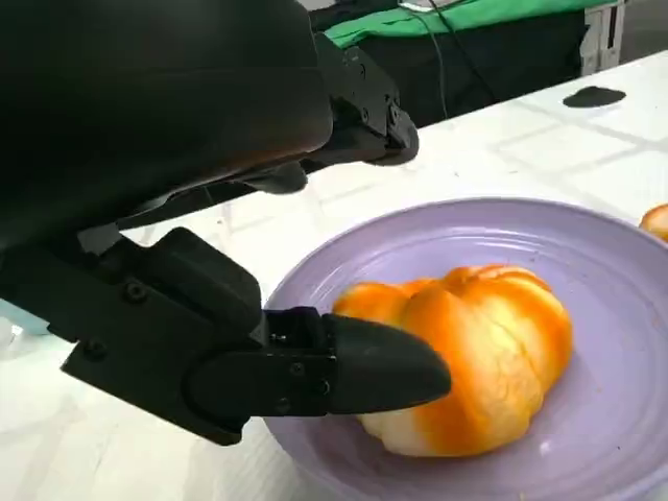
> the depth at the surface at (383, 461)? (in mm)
155 millimetres
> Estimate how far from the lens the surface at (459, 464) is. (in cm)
15 centimetres
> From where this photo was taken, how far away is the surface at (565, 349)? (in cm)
16 centimetres
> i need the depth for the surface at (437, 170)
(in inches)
16 inches
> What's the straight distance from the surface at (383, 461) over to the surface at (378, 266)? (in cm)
13 centimetres
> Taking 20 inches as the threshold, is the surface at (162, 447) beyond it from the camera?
no
